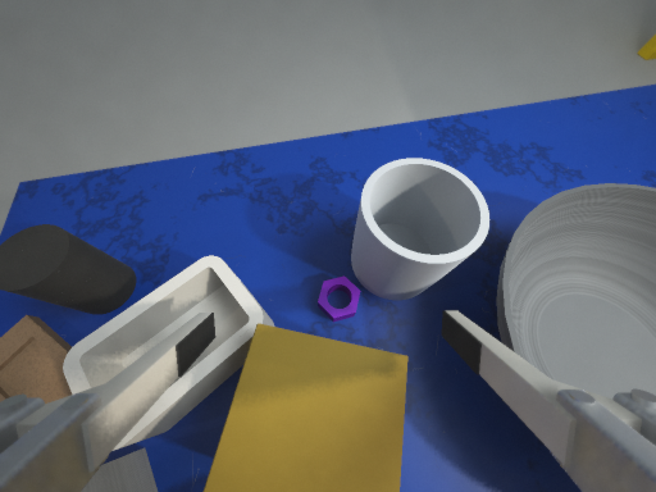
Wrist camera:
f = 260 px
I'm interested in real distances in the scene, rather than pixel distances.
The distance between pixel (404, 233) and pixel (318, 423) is 141 mm.
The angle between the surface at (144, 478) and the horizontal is 90 deg.
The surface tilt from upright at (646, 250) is 39 deg.
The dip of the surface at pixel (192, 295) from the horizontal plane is 90 deg.
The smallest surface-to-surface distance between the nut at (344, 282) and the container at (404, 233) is 8 mm.
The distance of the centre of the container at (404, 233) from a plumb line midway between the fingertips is 77 mm.
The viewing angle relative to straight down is 27 deg.
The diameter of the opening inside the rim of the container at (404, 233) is 57 mm.
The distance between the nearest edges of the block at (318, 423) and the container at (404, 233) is 41 mm.
